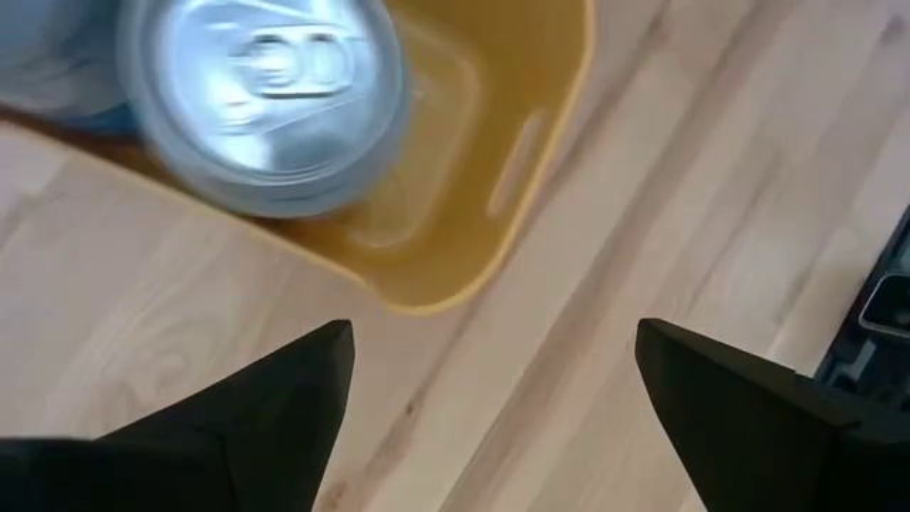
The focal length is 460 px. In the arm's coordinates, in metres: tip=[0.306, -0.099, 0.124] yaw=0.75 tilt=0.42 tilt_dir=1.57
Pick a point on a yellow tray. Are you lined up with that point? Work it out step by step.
Yellow tray: pixel (418, 242)
Where the gripper would land: (406, 286)
Offset right in the picture ≈ 0.006 m
Offset up in the picture ≈ 0.022 m
Picture right, in the arm's axes = (cos(yaw), sin(yaw)) = (cos(0.75), sin(0.75)) = (0.732, 0.682)
Picture up, in the arm's axes = (-sin(yaw), cos(yaw)) = (-0.682, 0.732)
Move = offset right × picture right + offset up × picture up = 0.006 × (0.732, 0.682) + 0.022 × (-0.682, 0.732) = (-0.011, 0.020) m
Goal = tip + move = (0.306, -0.099) + (-0.011, 0.020) = (0.295, -0.079) m
Distance to move = √((-0.011)² + 0.020²) = 0.023 m
Lined up (within 0.02 m)? 0.023 ≥ 0.02, so no
